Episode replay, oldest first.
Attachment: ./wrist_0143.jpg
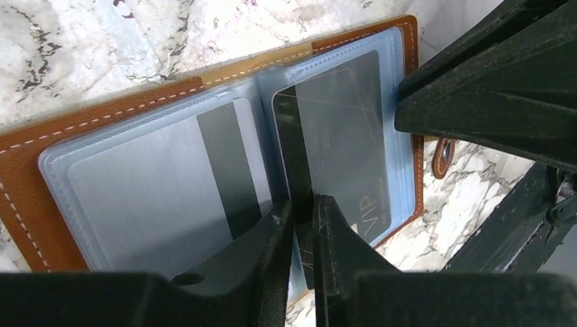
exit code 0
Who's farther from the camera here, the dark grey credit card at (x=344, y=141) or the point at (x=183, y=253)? the dark grey credit card at (x=344, y=141)
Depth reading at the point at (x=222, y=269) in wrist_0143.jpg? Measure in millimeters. about 81 mm
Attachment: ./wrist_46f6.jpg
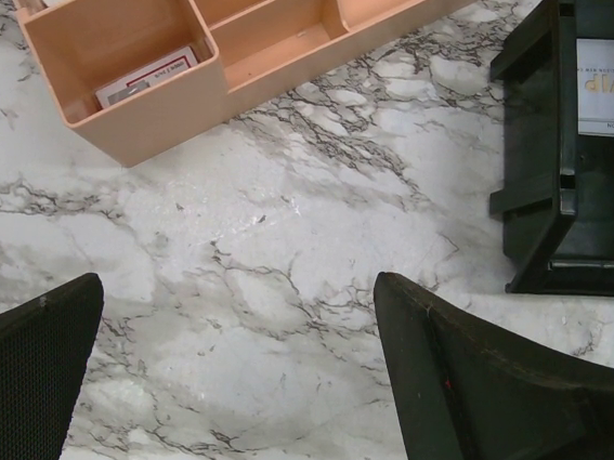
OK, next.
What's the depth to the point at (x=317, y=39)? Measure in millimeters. about 310 mm
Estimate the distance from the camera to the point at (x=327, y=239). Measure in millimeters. about 309 mm
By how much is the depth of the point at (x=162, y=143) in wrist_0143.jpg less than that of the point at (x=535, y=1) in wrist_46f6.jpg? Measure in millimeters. 220 mm
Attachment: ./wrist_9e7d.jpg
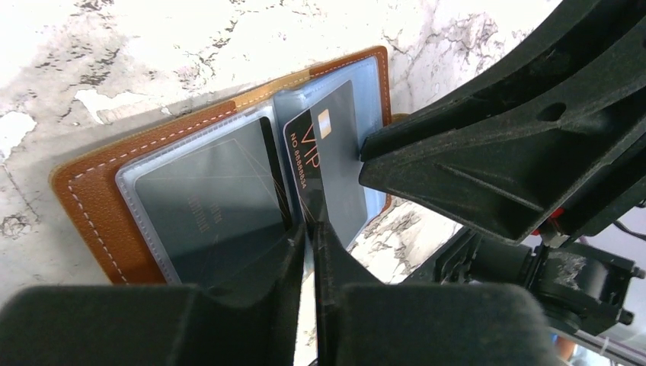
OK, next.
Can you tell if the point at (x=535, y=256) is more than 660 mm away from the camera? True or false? false
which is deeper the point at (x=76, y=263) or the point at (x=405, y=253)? the point at (x=405, y=253)
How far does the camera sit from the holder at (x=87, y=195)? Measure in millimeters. about 85 mm
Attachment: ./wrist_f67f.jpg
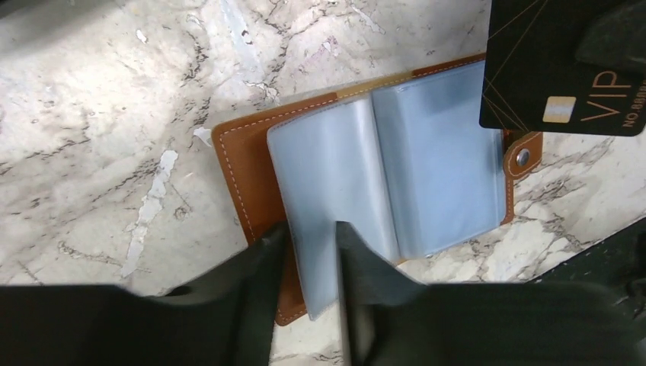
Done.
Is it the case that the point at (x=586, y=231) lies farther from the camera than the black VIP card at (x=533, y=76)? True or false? true
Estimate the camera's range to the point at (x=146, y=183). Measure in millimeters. about 143 mm
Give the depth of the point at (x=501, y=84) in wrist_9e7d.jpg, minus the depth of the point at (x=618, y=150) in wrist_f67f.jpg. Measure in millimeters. -80 mm
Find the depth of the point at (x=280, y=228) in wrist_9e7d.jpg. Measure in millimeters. about 142 mm
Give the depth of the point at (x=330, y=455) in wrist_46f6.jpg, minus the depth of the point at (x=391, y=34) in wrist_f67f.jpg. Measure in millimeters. 140 mm
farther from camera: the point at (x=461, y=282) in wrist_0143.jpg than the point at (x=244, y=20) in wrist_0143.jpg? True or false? false
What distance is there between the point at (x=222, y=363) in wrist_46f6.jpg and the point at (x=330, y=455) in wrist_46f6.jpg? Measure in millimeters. about 88 mm
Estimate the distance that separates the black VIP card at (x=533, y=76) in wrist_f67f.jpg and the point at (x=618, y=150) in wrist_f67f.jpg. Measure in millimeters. about 166 mm
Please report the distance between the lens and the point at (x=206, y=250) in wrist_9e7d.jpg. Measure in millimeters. about 116 mm
